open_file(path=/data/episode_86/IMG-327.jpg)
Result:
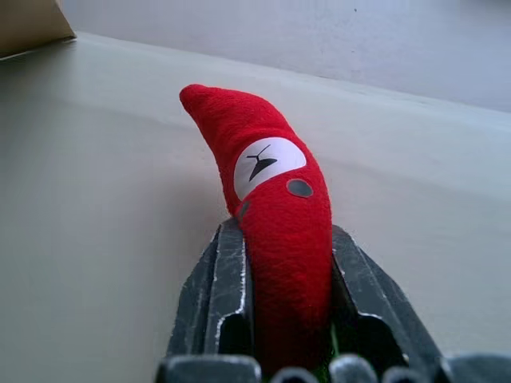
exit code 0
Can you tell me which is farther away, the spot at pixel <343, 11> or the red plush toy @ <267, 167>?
the spot at pixel <343, 11>
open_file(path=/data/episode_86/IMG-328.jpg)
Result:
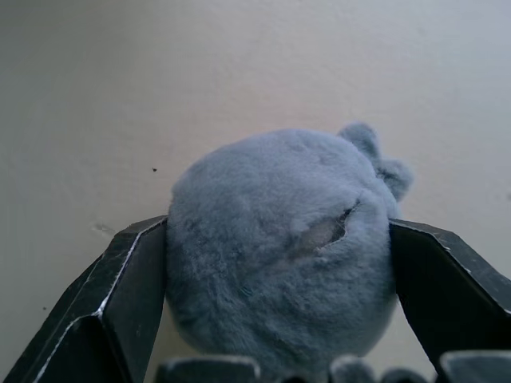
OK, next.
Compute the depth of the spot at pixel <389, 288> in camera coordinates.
8.4 cm
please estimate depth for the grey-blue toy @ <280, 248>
7.8 cm
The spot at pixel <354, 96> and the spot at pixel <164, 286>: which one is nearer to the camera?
the spot at pixel <164, 286>
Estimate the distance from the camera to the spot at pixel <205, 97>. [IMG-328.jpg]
14.4 cm
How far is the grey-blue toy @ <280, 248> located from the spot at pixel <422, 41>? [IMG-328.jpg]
15.5 cm
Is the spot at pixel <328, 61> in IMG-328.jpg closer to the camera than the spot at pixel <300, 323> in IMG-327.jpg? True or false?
false
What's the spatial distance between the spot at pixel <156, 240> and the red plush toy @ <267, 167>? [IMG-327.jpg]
5.6 cm
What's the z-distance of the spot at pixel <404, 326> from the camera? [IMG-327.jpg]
5.7 cm
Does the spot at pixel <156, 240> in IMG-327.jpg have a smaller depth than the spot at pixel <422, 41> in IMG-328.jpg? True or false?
true
